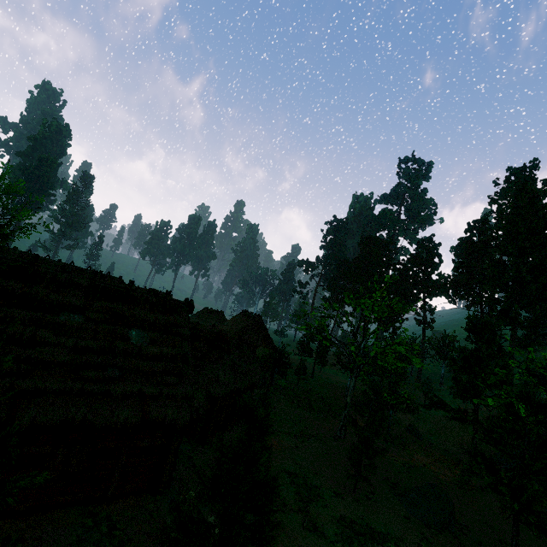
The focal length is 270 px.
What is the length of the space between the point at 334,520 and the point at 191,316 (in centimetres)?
4517

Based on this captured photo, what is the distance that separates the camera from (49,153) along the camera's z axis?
74938mm

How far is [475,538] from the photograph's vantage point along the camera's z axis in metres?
15.1

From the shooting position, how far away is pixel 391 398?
80.7 feet

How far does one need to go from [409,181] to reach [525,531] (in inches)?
3062

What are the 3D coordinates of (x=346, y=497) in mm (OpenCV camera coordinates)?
(4192, 12869, 15688)

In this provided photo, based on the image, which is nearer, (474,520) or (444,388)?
(474,520)

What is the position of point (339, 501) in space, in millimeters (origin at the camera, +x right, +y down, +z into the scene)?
(3678, 12648, 15188)

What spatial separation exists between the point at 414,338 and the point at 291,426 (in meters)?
49.3

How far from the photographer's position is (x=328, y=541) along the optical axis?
12086 mm

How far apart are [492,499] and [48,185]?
103 metres

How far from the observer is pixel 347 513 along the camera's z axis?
14.3m

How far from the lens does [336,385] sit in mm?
40281

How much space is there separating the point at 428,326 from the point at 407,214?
132ft

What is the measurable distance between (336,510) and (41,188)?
95.9 m

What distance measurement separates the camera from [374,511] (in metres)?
15.1

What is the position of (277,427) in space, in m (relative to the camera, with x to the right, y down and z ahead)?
(0.33, 13.13, 23.28)

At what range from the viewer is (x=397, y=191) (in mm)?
78688

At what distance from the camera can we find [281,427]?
23516mm

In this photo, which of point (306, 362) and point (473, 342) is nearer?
point (473, 342)

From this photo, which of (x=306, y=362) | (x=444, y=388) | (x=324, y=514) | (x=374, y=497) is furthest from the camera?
(x=306, y=362)

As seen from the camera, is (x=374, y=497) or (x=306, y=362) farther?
(x=306, y=362)

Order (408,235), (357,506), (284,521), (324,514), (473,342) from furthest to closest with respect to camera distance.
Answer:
1. (408,235)
2. (473,342)
3. (357,506)
4. (324,514)
5. (284,521)
